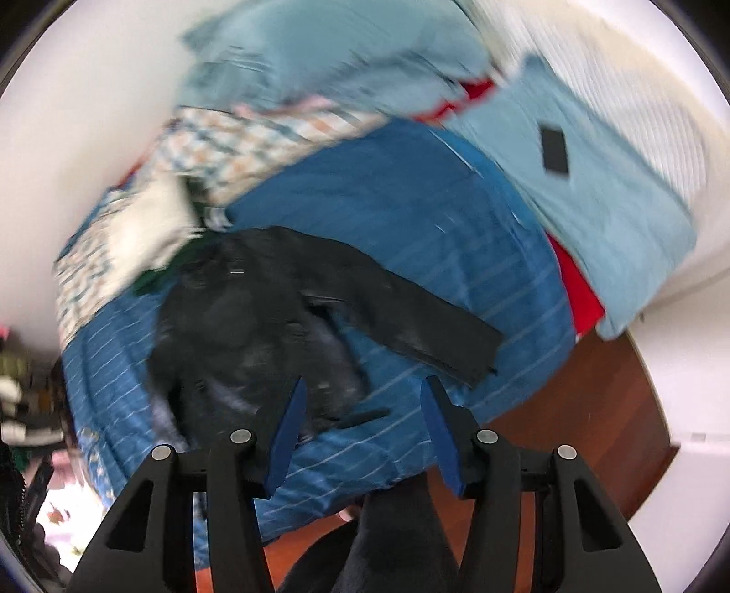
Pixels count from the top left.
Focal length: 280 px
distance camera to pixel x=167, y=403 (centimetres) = 56.4
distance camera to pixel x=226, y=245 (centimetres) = 66.2
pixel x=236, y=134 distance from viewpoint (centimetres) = 76.5
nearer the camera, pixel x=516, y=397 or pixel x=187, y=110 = pixel x=516, y=397
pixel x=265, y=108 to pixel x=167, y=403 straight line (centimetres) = 92.7
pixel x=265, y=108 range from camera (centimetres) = 74.2
